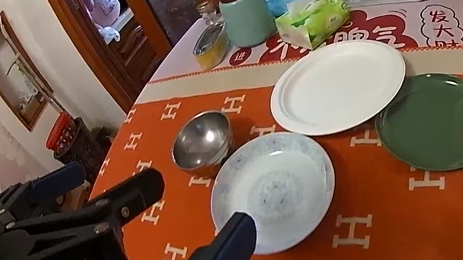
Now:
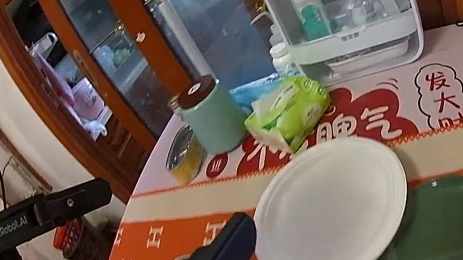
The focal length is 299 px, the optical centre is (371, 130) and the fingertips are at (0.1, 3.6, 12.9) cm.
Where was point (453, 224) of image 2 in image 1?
[436, 106]
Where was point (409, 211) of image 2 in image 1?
[403, 92]
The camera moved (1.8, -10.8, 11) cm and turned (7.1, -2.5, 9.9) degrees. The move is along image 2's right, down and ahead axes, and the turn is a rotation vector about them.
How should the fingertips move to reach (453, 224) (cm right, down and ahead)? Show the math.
Match in image 1: (436, 106)
Lens distortion: too large to triangulate
Depth ≈ 32.6 cm
Right of the camera ≈ 9.4 cm
Down from the camera ≈ 10.9 cm
Offset = (right, down, depth) − fingertips = (9.4, 10.9, 32.6) − (0.1, 3.6, 12.9) = (9.3, 7.3, 19.7) cm
Would the fingertips close on that exact spot? no
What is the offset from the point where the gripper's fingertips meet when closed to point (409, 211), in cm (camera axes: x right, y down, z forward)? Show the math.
Match in image 1: (403, 92)
Lens distortion: small
Without the rotation = (403, 92) rotated by (-7.1, 2.5, -9.9) degrees = (412, 123)
Disparity in y = 123 − 211 = -88 px
Pixels from centre = 123 − 130 = -7 px
Depth = (focal length × move down − pixels from centre × move ahead) ÷ disparity = (299 × (-10.8) − (-7) × 11) ÷ (-88) = (-3229.2 − (-77)) ÷ (-88) = -3152.2 ÷ (-88) = 35.8 cm
Right of the camera ≈ 4.7 cm
Down from the camera ≈ 10.0 cm
Offset = (right, down, depth) − fingertips = (4.7, 10.0, 35.8) − (0.1, 3.6, 12.9) = (4.6, 6.4, 22.9) cm
Would the fingertips close on that exact spot? no
